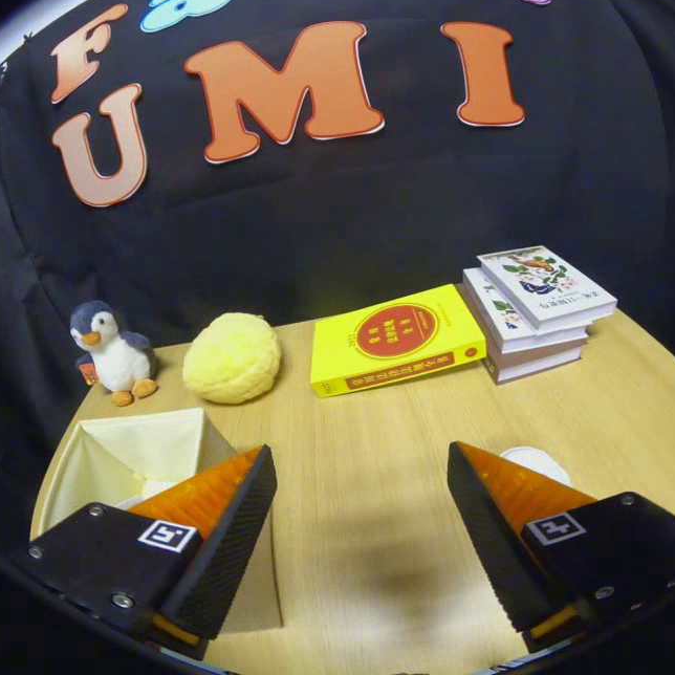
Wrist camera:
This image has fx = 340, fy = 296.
Tip to tip, the yellow book measures about 0.259 m.
A string stretched from the yellow book at (413, 335) to the toy penguin at (120, 351) would measure 0.522 m.
